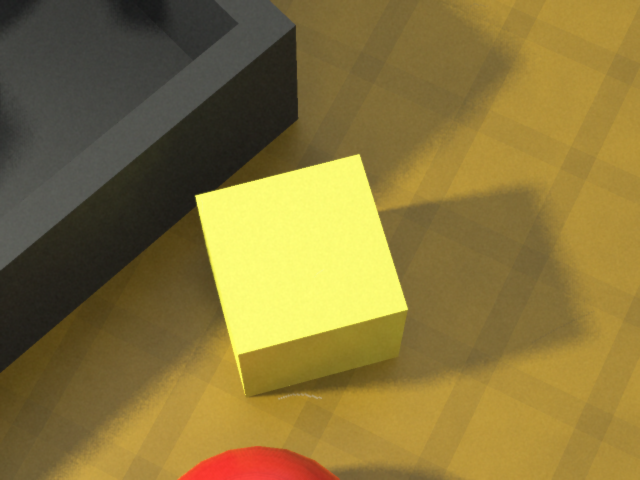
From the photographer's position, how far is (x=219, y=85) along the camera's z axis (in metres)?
0.474

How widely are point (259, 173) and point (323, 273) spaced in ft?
0.285

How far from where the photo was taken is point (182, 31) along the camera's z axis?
21.31 inches

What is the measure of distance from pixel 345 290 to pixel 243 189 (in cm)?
5.0

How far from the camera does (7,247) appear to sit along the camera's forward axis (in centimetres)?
45.4

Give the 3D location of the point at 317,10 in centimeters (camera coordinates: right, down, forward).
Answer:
(-0.1, -9.2, 56.9)

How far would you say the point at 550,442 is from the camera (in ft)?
1.668

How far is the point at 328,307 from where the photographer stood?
18.32 inches

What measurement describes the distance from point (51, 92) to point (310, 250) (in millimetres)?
143

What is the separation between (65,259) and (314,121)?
0.121m

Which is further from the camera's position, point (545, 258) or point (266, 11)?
point (545, 258)

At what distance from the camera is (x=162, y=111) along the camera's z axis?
47.1 centimetres

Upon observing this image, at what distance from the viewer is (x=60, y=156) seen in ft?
1.782

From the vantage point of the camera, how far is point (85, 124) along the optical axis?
548 millimetres

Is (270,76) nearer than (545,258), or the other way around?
(270,76)

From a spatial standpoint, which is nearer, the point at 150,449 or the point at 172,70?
the point at 150,449

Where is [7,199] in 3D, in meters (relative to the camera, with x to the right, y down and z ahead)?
(-0.118, -0.015, 0.537)

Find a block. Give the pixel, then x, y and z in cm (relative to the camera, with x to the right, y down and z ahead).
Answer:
[303,274], at (-0.5, 1.1, 46.9)
